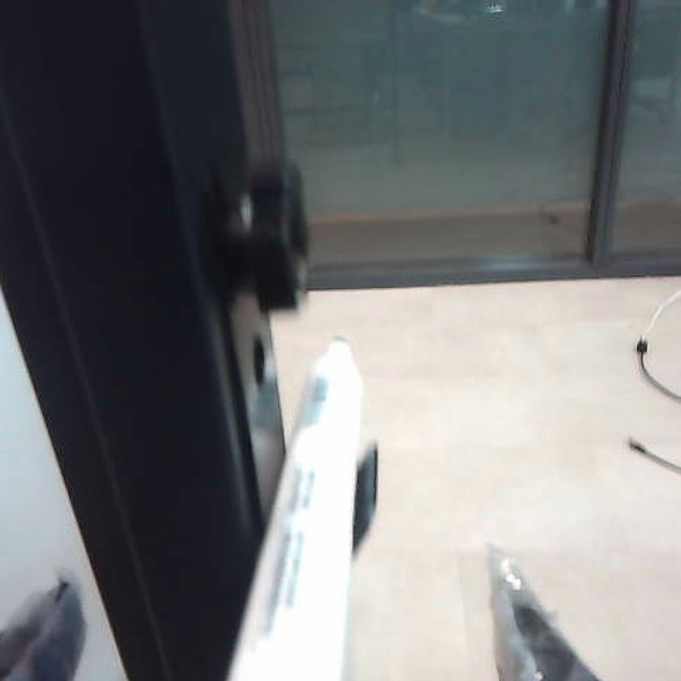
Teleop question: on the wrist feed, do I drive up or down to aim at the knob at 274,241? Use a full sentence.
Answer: Aiming the end effector at the knob at 274,241 requires, in the camera image, a move up.
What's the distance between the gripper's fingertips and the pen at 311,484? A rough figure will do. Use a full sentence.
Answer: The separation between the fingertips and the pen at 311,484 measures 2 centimeters.
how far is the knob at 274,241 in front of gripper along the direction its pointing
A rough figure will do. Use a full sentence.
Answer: Ignoring sideways offset, the knob at 274,241 is ahead of the fingertips along the tool axis by 2 centimeters.
